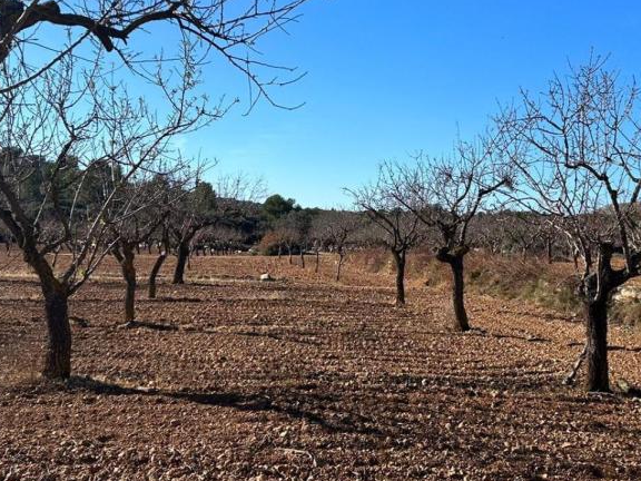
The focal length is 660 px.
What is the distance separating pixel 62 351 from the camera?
815 centimetres

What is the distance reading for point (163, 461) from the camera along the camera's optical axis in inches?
202

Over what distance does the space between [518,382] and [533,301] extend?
41.0ft

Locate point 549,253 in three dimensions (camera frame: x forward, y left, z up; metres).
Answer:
(29.73, -10.57, -0.60)

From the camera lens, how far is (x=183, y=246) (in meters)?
24.4

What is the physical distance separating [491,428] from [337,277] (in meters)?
25.9

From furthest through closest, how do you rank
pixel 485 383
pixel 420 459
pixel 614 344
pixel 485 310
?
pixel 485 310, pixel 614 344, pixel 485 383, pixel 420 459

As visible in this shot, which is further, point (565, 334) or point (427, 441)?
point (565, 334)

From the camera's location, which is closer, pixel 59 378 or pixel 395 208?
pixel 59 378

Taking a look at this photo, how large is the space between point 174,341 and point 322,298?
8.93m

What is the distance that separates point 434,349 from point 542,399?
151 inches

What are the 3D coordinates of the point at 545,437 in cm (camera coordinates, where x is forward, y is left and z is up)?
(586, -203, -176)

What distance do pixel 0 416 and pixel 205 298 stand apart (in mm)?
13232

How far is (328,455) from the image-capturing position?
17.2 feet

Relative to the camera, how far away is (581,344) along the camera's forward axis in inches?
463

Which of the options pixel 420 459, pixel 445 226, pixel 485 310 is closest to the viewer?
pixel 420 459

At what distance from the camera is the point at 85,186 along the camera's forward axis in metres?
10.7

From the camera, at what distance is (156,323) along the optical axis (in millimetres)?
14161

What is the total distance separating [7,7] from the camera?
301cm

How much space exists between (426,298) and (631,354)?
429 inches

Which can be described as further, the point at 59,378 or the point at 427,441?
the point at 59,378

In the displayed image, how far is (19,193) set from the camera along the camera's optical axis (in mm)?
9339

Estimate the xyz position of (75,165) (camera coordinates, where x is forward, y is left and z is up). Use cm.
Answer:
(819, 294, 91)
